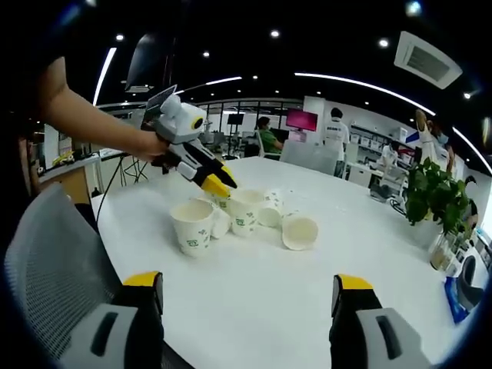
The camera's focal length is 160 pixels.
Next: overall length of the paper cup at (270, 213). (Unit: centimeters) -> 8.8 centimeters end to end.
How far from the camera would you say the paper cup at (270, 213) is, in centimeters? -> 35.3 centimeters.
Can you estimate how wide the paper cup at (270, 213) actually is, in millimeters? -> 44 millimeters or so.
